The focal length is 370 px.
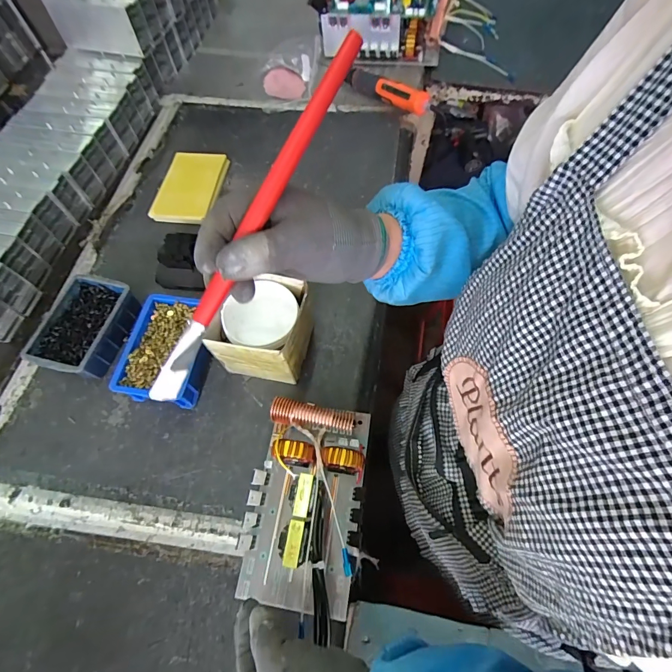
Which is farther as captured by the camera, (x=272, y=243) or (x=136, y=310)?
(x=136, y=310)

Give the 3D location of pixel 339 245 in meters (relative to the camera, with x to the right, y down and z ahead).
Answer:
(0.002, -0.065, 0.266)

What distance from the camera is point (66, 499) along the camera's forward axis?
1.545ft

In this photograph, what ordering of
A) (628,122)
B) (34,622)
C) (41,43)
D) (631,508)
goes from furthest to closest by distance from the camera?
(41,43) > (34,622) > (628,122) > (631,508)

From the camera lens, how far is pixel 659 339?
0.499ft

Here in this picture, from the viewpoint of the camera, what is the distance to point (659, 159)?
0.166 m

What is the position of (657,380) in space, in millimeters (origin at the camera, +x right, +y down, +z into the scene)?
(128, 18, 148)

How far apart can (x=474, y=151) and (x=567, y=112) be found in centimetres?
105.7

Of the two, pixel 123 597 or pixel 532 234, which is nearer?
pixel 532 234

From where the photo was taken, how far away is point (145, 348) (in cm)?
51.1

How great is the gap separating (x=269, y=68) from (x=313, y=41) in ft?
0.426

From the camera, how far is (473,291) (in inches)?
10.61

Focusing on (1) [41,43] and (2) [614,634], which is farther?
(1) [41,43]

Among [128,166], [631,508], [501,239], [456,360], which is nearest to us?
[631,508]

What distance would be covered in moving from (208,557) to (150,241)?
1.711 feet

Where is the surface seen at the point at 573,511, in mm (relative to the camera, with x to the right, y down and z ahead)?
(109, 81, 171)

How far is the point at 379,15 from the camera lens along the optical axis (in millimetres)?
801

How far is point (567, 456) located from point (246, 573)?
0.382 meters

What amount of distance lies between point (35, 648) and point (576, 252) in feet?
2.045

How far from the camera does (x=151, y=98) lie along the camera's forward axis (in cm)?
85.7

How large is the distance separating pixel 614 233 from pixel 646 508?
0.120 meters

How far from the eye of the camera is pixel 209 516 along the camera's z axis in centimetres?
45.2

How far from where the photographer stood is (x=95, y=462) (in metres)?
0.489
